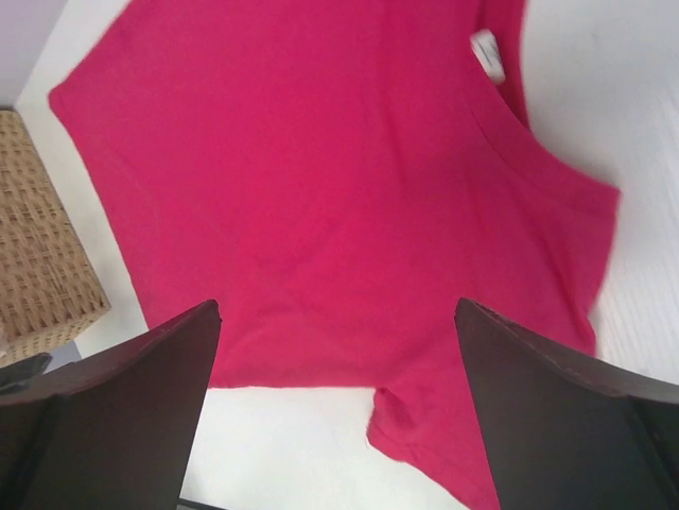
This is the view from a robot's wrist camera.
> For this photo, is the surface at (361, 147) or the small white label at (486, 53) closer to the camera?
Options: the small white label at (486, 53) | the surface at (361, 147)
the small white label at (486, 53)
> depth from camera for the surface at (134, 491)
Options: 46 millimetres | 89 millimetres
89 millimetres
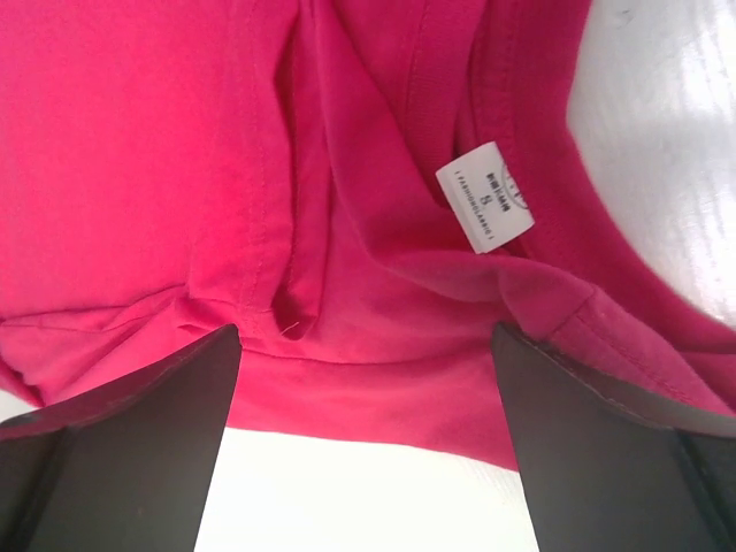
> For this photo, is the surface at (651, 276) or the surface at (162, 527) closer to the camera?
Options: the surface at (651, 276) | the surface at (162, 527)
the surface at (162, 527)
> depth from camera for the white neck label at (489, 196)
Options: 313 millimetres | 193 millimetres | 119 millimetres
119 millimetres
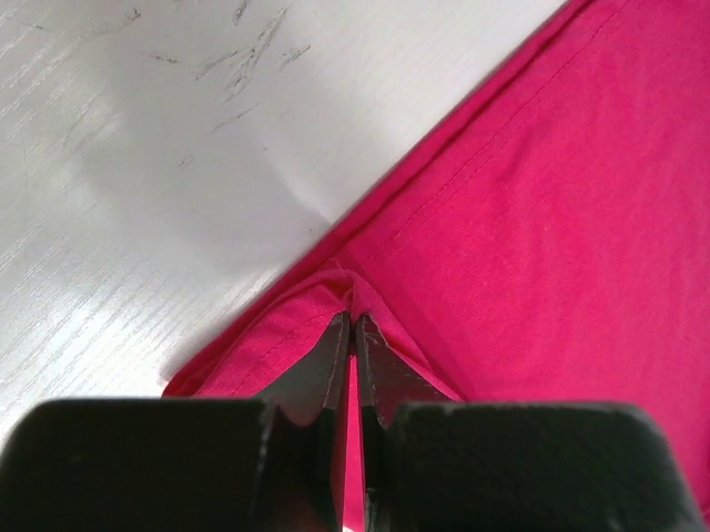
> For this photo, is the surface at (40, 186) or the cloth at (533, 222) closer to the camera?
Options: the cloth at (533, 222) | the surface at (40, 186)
the surface at (40, 186)
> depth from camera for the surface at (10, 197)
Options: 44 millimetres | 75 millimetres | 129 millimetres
129 millimetres
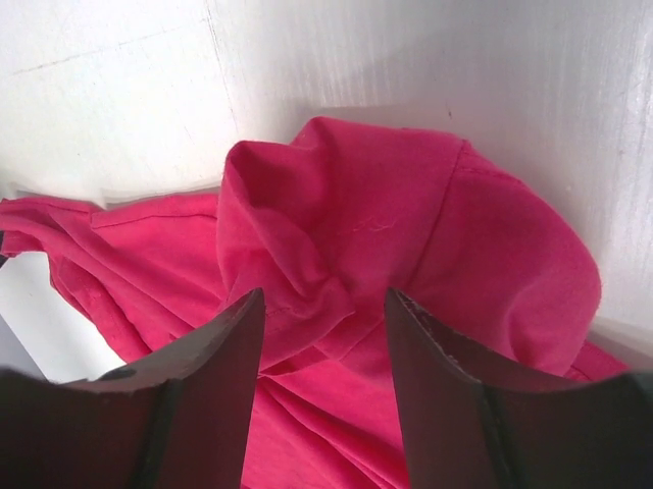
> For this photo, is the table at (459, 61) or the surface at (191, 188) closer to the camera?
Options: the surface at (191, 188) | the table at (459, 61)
the table at (459, 61)
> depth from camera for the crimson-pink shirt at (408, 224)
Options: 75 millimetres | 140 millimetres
140 millimetres
